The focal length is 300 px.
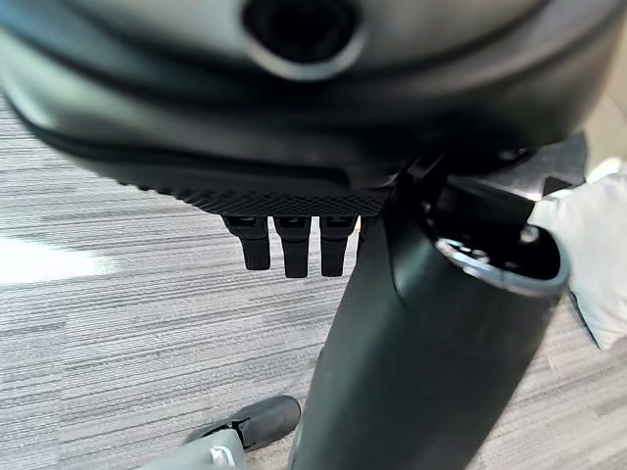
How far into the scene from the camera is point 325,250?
0.155m

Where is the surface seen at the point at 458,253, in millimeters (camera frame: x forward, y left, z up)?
(57, -25, -1)

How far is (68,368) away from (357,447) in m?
0.630

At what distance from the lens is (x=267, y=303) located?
0.584m

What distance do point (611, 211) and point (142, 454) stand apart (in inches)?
40.91

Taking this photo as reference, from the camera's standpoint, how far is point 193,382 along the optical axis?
0.525 m

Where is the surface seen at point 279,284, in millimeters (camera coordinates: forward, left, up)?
(598, 97, -77)

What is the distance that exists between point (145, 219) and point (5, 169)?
29.3 cm

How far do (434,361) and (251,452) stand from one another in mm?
543

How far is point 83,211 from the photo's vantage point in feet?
1.896

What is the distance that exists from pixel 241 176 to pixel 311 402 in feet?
0.249

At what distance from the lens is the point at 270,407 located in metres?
0.503

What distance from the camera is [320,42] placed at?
4.3 cm

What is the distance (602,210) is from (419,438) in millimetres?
859

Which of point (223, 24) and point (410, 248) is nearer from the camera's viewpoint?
point (223, 24)

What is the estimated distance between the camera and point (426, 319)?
60 millimetres

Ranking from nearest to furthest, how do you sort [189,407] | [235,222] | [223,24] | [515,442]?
[223,24] → [235,222] → [189,407] → [515,442]

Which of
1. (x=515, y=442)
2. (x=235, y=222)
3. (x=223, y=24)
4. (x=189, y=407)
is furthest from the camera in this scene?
(x=515, y=442)

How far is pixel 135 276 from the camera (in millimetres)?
558

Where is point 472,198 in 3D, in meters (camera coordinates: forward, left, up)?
(0.058, -0.028, 0.009)

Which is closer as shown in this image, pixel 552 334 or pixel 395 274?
pixel 395 274

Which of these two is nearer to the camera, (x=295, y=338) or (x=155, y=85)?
(x=155, y=85)

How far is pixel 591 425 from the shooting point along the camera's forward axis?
2.130ft
